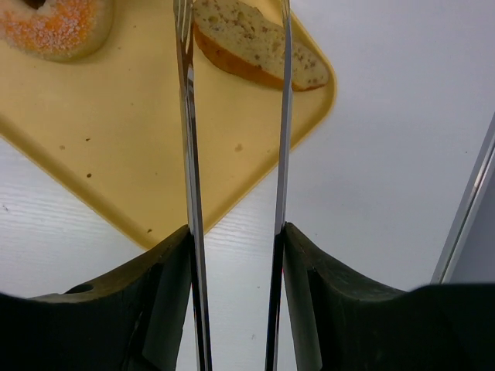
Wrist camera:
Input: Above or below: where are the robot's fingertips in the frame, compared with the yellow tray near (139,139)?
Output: below
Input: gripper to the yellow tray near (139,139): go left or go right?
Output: left
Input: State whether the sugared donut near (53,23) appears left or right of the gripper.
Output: left
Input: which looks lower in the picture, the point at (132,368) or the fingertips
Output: the point at (132,368)
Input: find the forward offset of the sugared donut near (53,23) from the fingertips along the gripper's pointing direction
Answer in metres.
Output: 0.121 metres
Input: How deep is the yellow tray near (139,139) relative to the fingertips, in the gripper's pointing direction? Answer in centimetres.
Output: 10.8 centimetres
